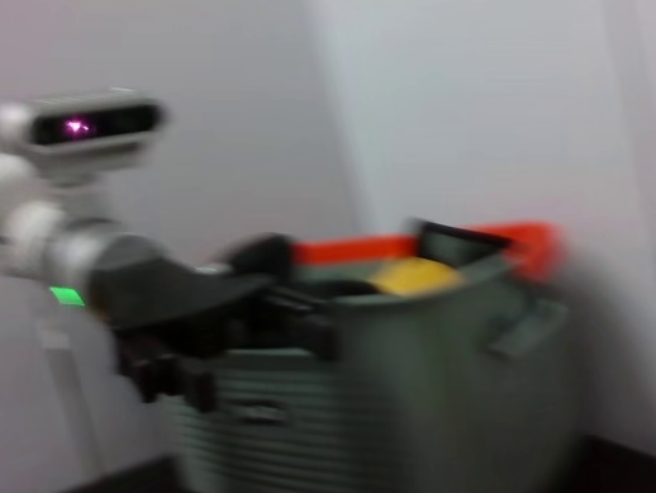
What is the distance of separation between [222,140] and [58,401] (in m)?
0.325

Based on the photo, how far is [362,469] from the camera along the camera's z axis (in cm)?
57.7

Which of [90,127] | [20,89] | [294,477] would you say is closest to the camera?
[90,127]

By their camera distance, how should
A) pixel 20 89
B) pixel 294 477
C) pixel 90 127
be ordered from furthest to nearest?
pixel 20 89
pixel 294 477
pixel 90 127

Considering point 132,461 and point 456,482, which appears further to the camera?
point 132,461

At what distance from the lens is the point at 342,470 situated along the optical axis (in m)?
0.589

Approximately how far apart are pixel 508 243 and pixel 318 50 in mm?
369

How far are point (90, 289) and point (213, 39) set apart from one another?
452 millimetres

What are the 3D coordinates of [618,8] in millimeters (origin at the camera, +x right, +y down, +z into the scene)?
(236, -193, 629)

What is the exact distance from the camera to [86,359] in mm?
795

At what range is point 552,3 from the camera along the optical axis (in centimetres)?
67.5

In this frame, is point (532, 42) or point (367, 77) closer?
point (532, 42)

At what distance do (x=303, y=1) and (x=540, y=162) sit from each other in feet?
1.149

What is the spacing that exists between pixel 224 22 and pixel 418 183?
281 millimetres

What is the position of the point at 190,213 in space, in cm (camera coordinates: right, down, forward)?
(-15.0, -3.6, 84.1)

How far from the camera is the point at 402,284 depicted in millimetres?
702

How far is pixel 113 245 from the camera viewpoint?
494mm

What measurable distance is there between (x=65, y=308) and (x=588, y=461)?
52.0 centimetres

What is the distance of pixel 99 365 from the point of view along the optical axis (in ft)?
2.630

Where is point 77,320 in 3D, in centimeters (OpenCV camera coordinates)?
(-25.6, 7.5, 79.0)

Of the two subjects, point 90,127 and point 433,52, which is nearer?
point 90,127

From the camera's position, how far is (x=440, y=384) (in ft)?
1.742

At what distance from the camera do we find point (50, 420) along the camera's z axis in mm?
782
